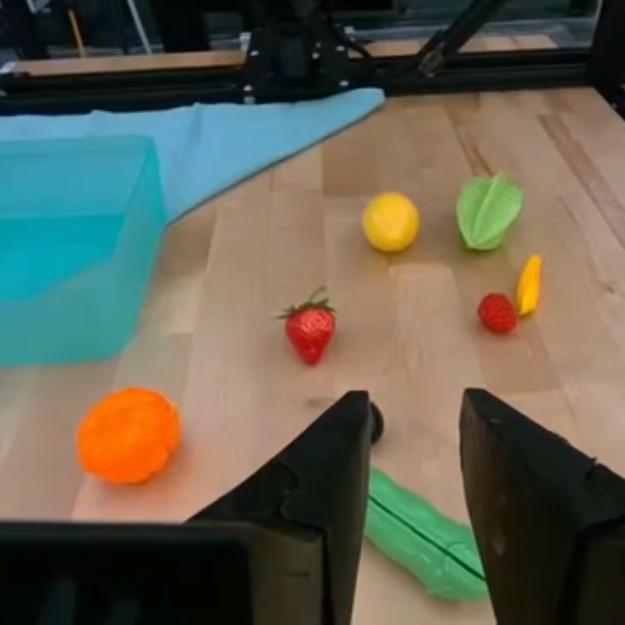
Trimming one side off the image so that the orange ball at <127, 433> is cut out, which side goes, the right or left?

left

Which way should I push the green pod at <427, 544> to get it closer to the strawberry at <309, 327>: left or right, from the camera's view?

left

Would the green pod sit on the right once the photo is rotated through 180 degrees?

no

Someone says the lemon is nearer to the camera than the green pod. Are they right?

no

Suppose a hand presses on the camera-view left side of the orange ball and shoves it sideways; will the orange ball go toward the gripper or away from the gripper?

toward the gripper

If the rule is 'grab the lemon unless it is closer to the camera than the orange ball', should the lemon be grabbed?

yes

